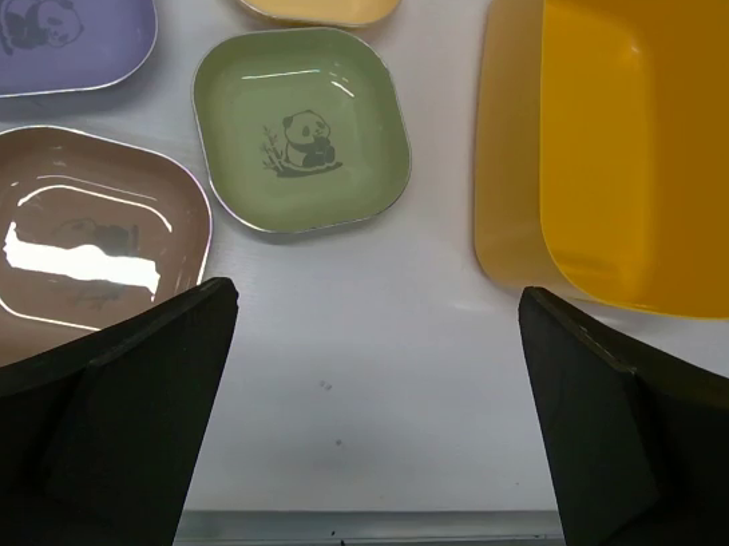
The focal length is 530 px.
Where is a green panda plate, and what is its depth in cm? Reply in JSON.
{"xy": [298, 115], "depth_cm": 39.5}
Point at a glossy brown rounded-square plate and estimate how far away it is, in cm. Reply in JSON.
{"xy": [91, 228], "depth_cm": 33.4}
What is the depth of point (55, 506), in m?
0.073
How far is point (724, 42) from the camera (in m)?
0.446
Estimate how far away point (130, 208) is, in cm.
34.2
